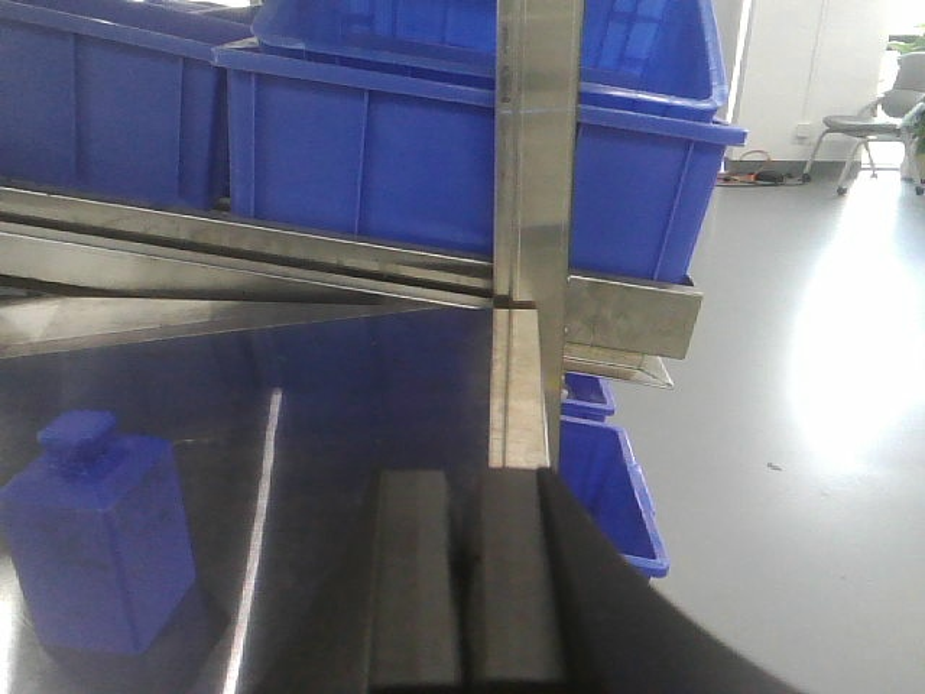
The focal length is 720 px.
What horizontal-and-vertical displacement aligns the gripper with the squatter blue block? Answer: 12.7 cm to the left and 8.2 cm down
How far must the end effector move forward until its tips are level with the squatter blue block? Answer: 11.0 cm
